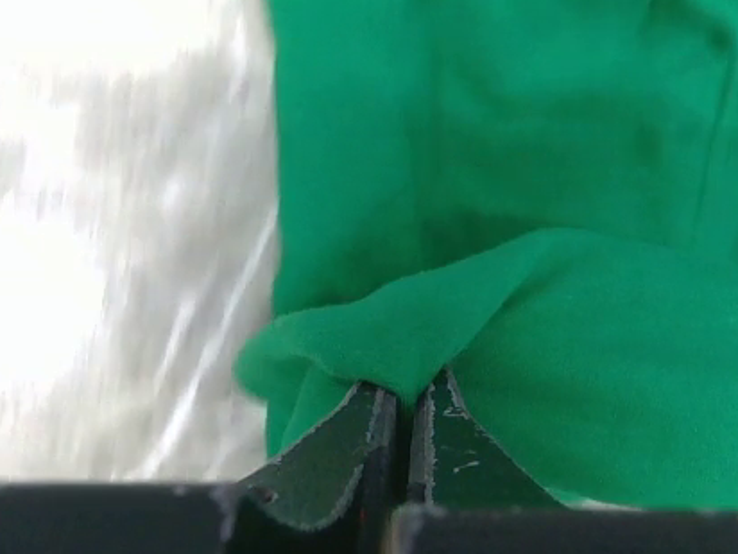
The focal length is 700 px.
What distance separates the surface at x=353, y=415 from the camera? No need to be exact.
11 centimetres.
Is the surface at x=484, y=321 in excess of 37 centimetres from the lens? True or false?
False.
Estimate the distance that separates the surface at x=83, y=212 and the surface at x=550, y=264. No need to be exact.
15 centimetres.
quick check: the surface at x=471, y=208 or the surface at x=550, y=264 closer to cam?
The surface at x=550, y=264.
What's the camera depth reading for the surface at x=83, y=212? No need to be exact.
23 centimetres.
